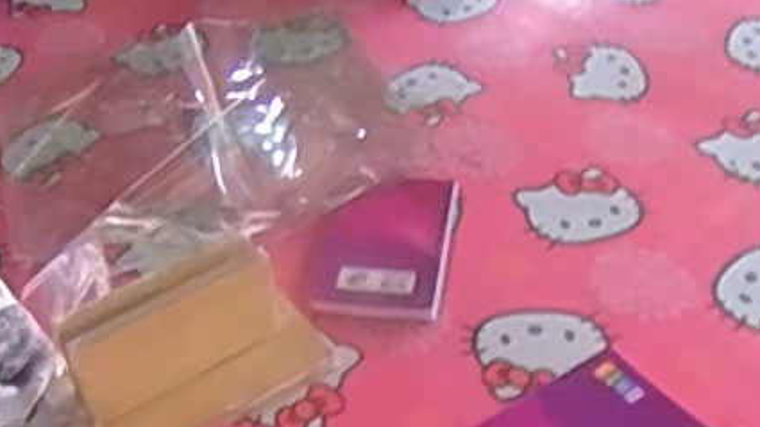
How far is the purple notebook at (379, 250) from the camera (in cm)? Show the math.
Edges: (308, 251), (450, 251)
Actual size ≈ 9.8 cm
Size in the image = 450 − 308 = 142 px
Focal length ≈ 1060 px
Distance = focal length × actual size ÷ size in the image = 1060 × 9.8 ÷ 142 = 73.2 cm
